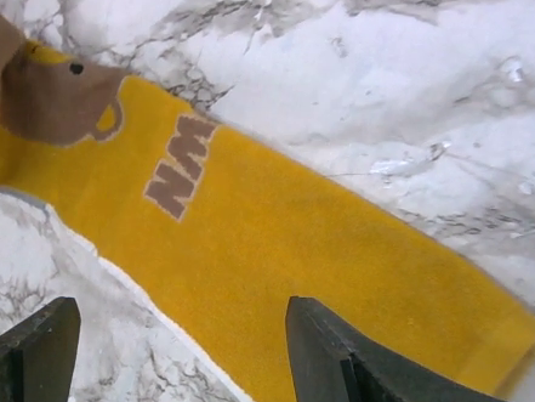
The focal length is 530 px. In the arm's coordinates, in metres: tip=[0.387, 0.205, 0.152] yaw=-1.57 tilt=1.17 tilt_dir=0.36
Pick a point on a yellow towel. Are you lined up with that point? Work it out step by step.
Yellow towel: at (234, 232)
Spot straight below the gripper: (368, 312)
Offset right in the image ≈ -0.076 m
Offset up in the image ≈ 0.047 m
Image right, in the arm's axes = (cos(yaw), sin(yaw)) = (cos(-1.57), sin(-1.57)) = (0.001, -1.000)
Image up, in the arm's axes = (-sin(yaw), cos(yaw)) = (1.000, 0.001)
Move = offset right × image right + offset up × image up = -0.076 × (0.001, -1.000) + 0.047 × (1.000, 0.001) = (0.047, 0.076) m
Goal = tip + move = (0.387, 0.205) + (0.047, 0.076) = (0.434, 0.281) m
Length of the move = √(0.047² + 0.076²) = 0.089 m
Lined up (within 0.02 m)? 0.089 ≥ 0.02, so no
